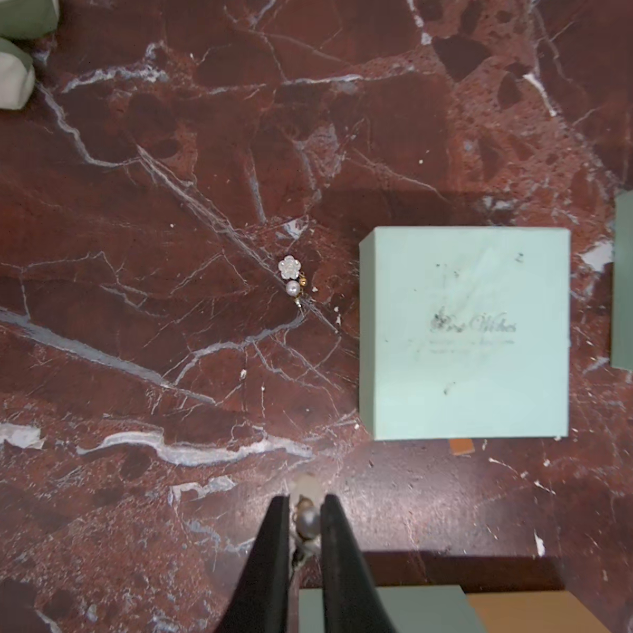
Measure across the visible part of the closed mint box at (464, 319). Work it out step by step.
True span ≈ 9.1 cm
Edge pixels: (464, 437), (465, 226)
Span in pixels = √((465 − 464)² + (437 − 226)²) = 211 px
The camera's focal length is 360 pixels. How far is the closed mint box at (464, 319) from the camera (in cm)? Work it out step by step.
Depth = focal length × true span / span in pixels = 360 × 9.1 / 211 = 15.5 cm
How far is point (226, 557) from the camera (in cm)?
19.5
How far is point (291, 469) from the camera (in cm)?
19.6
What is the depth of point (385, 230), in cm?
16.0
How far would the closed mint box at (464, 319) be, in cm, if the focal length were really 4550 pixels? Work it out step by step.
Depth = focal length × true span / span in pixels = 4550 × 9.1 / 211 = 196.2 cm
